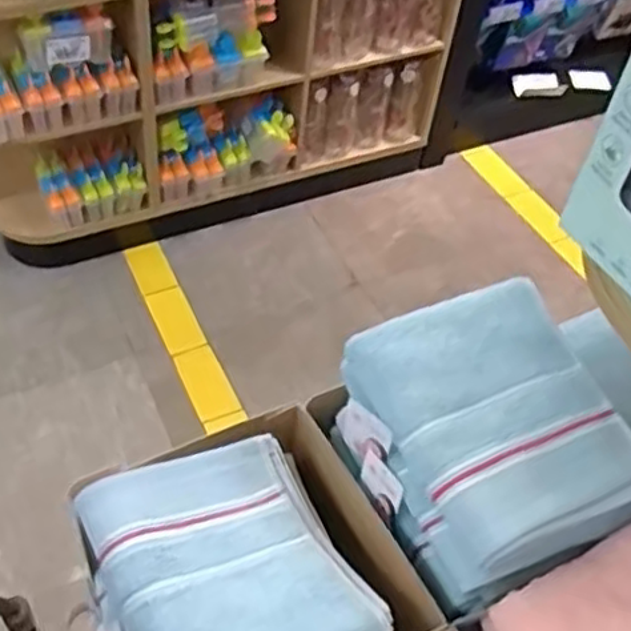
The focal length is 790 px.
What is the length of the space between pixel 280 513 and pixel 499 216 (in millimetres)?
1984

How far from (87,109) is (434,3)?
94.4 centimetres

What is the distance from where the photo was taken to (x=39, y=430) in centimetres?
177.2

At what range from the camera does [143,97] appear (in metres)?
1.87

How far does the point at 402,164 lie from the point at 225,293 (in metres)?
0.78

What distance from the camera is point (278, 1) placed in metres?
1.84

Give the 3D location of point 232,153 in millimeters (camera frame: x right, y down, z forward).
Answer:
(-230, -446, 2153)

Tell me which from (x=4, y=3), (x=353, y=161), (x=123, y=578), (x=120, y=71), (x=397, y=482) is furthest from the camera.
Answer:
(x=353, y=161)

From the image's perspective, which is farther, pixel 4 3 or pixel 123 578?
pixel 4 3

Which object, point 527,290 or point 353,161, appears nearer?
point 527,290

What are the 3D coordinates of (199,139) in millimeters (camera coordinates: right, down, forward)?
(-311, -471, 2073)

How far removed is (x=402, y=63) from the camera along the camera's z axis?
2.20 meters

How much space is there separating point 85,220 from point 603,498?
66.99 inches

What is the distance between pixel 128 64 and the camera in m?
1.81

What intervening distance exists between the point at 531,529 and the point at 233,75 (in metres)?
1.61

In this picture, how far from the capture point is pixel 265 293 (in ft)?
6.89

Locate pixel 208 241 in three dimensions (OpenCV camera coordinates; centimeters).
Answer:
(-31.4, -21.7, 228.4)

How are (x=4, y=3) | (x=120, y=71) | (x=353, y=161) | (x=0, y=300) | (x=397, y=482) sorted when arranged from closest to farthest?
(x=397, y=482), (x=4, y=3), (x=120, y=71), (x=0, y=300), (x=353, y=161)

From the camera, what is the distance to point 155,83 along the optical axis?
185.5 cm

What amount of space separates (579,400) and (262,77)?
154.8cm

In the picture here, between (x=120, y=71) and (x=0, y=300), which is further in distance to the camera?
(x=0, y=300)

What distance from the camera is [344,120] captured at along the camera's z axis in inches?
89.89

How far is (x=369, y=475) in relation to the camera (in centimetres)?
63.0
